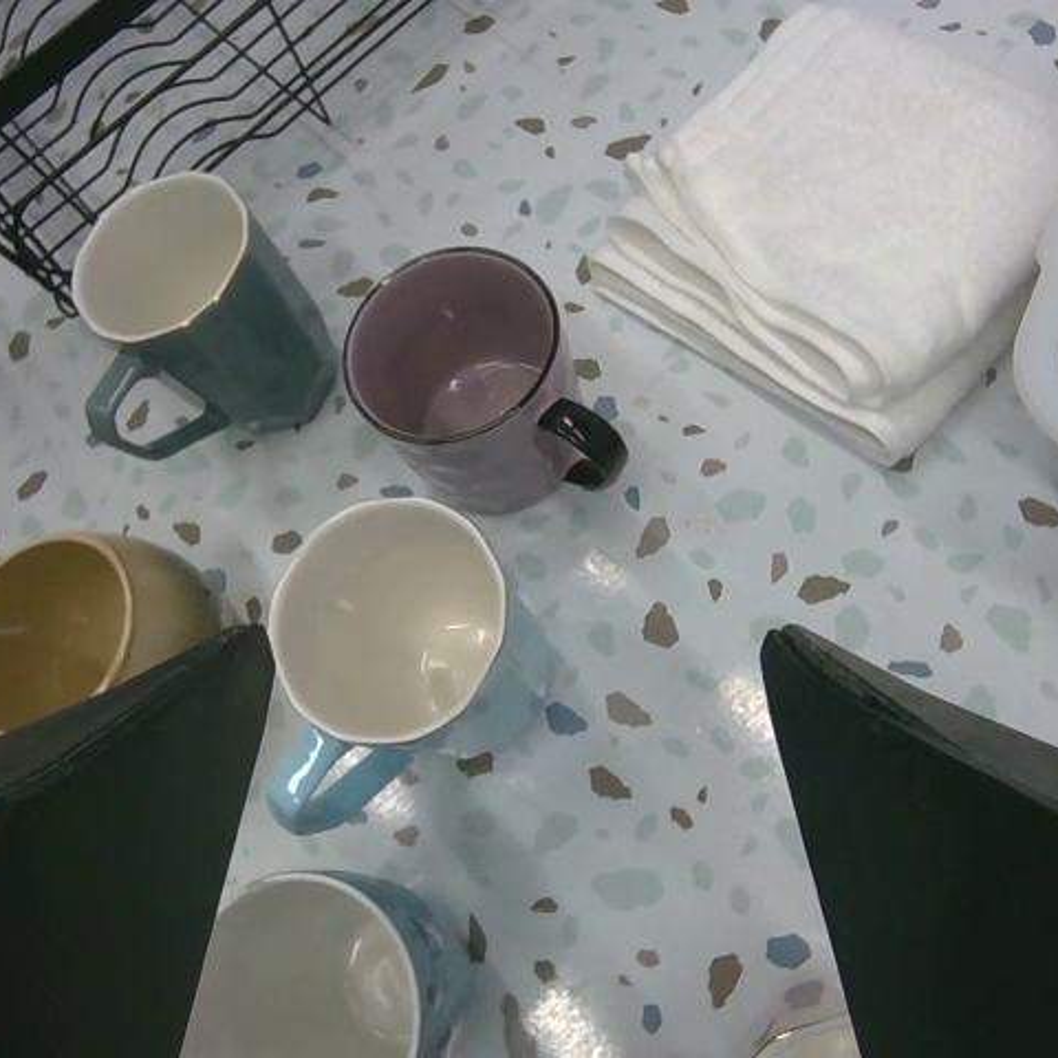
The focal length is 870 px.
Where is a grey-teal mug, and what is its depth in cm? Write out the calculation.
Pixel: (181, 281)
Edge pixels: (162, 180), (221, 428)
Size in pixels = sqrt((221 - 162)^2 + (428 - 180)^2) = 255 px
True size ≈ 11.2 cm
Distance from the camera = focal length * true size / size in pixels = 870 * 11.2 / 255 = 38.2 cm
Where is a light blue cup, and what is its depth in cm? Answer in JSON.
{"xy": [378, 574], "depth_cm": 31.7}
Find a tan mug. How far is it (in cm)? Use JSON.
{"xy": [69, 616], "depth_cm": 38.4}
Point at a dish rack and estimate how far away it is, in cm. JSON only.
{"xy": [54, 120], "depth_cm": 57.3}
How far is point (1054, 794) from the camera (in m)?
0.077
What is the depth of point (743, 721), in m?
0.351
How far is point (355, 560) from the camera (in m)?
0.308
